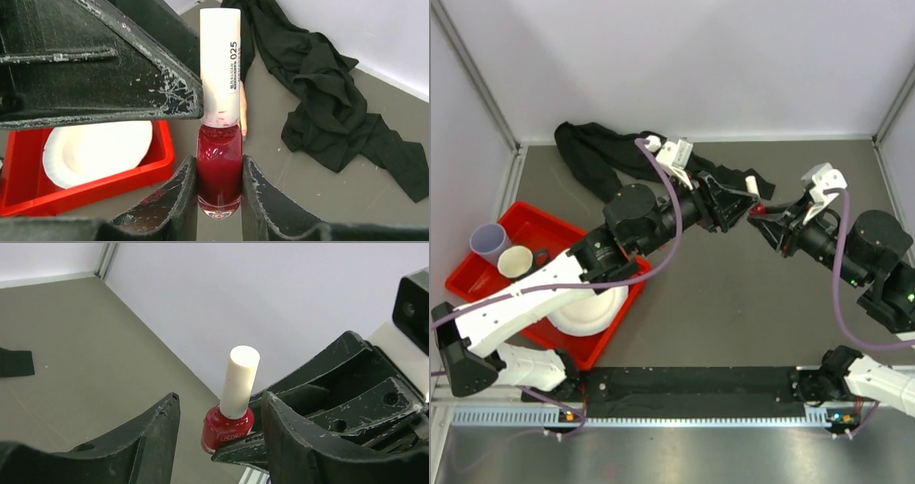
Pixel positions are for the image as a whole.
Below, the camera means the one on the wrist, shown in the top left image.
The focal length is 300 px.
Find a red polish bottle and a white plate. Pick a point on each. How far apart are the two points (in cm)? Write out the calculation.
Red polish bottle: pixel (220, 165), depth ≈ 11.9 cm
White plate: pixel (100, 150), depth ≈ 58.3 cm
Gap in the image plane ≈ 25.2 cm
Depth gap = 58.3 − 11.9 = 46.4 cm
Distance = √(gap in the image plane² + depth gap²) = √(25.2² + 46.4²) = 52.8 cm
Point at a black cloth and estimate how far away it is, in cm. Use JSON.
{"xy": [321, 88], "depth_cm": 55.7}
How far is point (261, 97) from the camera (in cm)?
67.5
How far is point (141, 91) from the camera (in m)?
0.105
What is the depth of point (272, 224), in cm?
7.1
